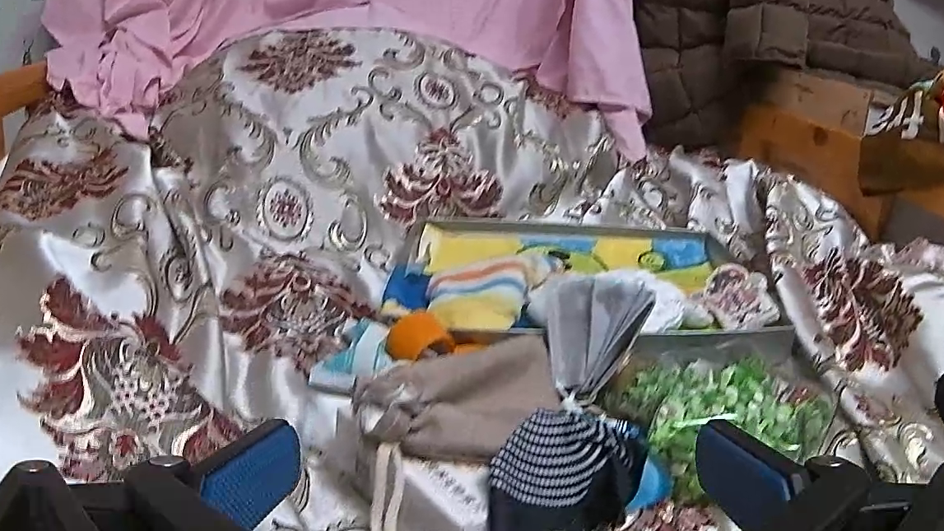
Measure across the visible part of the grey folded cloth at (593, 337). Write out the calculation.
Real size ≈ 7.2 cm
Opposite edges: (542, 309), (625, 355)
Size in pixels = √((625 − 542)² + (355 − 309)²) = 95 px
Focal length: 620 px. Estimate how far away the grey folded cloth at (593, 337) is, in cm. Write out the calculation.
Distance from the camera = focal length × real size / size in pixels = 620 × 7.2 / 95 = 47.0 cm
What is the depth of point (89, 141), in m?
0.57
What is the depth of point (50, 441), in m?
0.22
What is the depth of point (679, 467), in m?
0.36
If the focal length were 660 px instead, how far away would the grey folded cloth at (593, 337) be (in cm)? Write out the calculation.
Distance from the camera = focal length × real size / size in pixels = 660 × 7.2 / 95 = 50.0 cm
